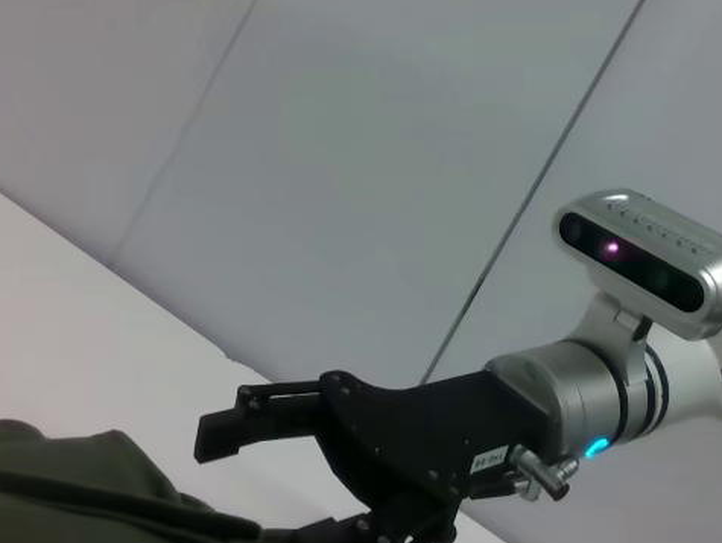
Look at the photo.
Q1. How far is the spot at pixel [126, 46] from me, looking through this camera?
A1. 1.084 metres

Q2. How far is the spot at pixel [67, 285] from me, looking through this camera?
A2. 0.911 metres

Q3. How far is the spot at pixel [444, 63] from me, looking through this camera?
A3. 0.943 metres

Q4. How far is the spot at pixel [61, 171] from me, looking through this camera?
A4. 1.114 metres

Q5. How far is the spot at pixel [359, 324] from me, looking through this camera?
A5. 0.958 metres

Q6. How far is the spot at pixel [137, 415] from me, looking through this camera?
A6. 0.663 metres

